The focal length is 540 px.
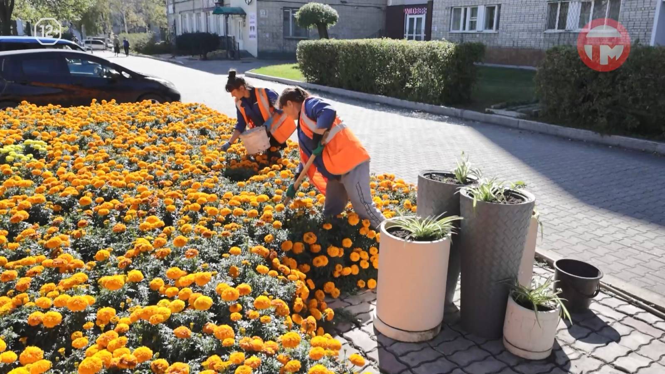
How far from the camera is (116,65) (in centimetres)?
1102

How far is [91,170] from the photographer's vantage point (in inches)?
218

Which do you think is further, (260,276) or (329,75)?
(329,75)

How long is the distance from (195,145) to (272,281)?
400 centimetres

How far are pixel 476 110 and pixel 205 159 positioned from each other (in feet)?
29.7

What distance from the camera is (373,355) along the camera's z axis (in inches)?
132

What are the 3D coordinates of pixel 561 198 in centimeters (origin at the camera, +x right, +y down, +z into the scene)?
(288, 15, 673)

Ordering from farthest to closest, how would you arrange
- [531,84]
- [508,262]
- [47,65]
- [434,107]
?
[531,84]
[434,107]
[47,65]
[508,262]

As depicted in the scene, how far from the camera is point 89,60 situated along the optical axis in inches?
420

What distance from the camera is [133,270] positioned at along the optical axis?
127 inches

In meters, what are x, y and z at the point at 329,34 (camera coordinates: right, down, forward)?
(-0.21, -10.32, 36.25)

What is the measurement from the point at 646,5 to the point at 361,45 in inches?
414

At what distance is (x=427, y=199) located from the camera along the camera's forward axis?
12.7 feet

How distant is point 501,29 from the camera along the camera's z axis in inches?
925

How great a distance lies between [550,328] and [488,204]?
2.78 feet

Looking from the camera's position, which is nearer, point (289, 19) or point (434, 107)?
point (434, 107)

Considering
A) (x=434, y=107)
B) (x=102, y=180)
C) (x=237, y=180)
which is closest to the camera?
(x=102, y=180)

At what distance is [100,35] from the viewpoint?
2862 inches

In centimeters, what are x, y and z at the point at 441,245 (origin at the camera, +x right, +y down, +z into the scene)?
(68, 36, 331)

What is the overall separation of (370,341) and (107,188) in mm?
2820

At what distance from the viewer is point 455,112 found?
13281 mm

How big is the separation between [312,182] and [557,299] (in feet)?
7.34

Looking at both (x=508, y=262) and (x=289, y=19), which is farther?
(x=289, y=19)
